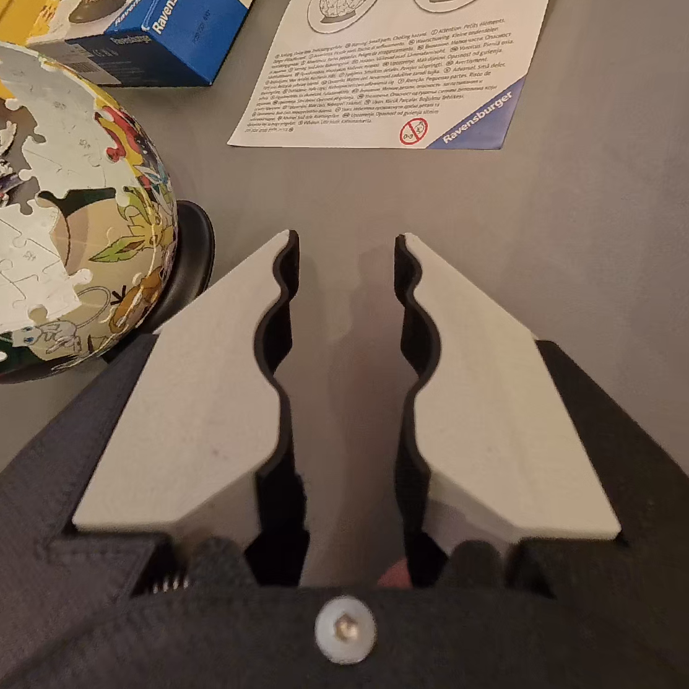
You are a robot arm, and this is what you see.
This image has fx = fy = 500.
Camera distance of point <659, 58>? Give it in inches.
5.6 in
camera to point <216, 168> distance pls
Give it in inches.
10.0 in
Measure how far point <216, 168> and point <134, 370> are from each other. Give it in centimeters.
19.5 cm
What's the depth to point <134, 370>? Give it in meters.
0.087 m
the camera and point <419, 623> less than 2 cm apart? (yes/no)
no
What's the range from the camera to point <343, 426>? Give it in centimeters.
17.0 cm
